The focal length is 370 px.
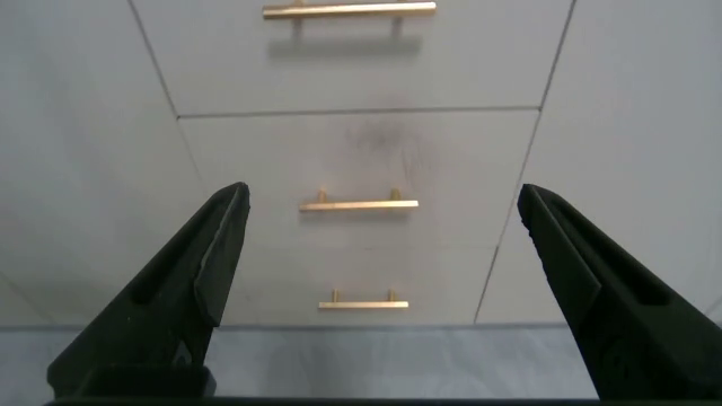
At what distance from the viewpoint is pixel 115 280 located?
0.636 m

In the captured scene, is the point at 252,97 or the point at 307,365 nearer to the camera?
the point at 252,97

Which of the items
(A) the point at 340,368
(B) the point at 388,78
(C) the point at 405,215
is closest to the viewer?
(B) the point at 388,78

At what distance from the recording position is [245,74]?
1.203 feet

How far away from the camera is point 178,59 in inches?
14.06

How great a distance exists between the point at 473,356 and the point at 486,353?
0.095ft

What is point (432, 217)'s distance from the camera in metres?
0.498

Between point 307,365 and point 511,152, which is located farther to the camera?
point 307,365

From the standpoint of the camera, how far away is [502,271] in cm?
58.0

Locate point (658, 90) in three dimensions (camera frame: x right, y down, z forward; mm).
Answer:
(309, -115, 375)

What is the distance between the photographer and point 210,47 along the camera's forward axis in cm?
34.9

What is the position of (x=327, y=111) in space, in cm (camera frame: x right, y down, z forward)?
(-3.2, -9.8, 39.3)

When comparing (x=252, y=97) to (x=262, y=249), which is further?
(x=262, y=249)

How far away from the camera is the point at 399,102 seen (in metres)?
0.385

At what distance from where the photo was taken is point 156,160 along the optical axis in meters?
0.441

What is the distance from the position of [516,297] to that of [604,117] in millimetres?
346

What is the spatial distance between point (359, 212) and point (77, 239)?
43.8 centimetres

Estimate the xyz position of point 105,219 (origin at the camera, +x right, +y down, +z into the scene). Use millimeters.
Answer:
(-358, 23, 521)

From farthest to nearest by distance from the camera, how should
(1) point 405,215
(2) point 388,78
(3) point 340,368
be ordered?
(3) point 340,368, (1) point 405,215, (2) point 388,78

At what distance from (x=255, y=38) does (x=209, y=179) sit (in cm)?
19.3

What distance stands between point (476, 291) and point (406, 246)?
17.3 cm

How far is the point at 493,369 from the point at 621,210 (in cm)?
40.7

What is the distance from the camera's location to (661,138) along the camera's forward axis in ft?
1.360
